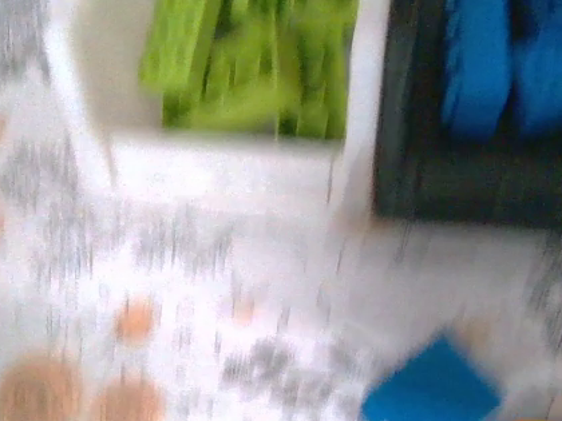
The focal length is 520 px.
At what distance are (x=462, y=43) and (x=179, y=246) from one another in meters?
0.150

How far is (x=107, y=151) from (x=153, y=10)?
3.08 inches

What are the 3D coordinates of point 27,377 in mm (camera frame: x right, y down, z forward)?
(-111, 73, 229)

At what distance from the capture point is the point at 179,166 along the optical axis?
211 millimetres

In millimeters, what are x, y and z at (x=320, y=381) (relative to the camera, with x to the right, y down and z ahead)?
(16, 70, 208)

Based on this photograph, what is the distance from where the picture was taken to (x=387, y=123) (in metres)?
0.180

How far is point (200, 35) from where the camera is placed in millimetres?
232

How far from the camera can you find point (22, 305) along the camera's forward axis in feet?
0.797

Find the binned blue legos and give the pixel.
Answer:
[537, 44]

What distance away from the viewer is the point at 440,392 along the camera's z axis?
170 millimetres

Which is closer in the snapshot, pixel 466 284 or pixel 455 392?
pixel 455 392

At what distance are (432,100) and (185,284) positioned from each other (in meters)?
0.132

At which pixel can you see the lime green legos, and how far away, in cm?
[242, 38], 23.2 cm

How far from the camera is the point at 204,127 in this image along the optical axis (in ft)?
0.756

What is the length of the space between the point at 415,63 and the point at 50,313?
18.8 cm

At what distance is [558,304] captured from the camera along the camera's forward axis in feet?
0.666

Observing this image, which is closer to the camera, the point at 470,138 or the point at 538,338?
the point at 538,338

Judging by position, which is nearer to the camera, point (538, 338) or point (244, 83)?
point (538, 338)

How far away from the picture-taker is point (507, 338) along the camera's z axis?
0.201 m
